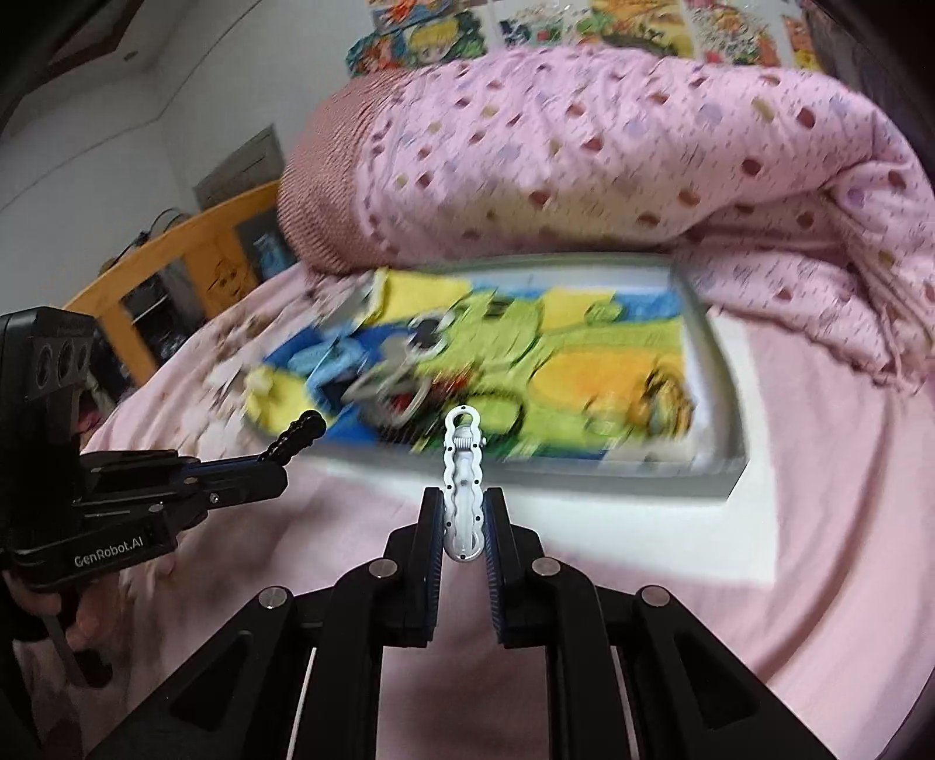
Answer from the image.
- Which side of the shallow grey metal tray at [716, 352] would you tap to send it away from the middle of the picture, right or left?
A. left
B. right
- A. left
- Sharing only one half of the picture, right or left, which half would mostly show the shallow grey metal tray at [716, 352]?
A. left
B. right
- B. right
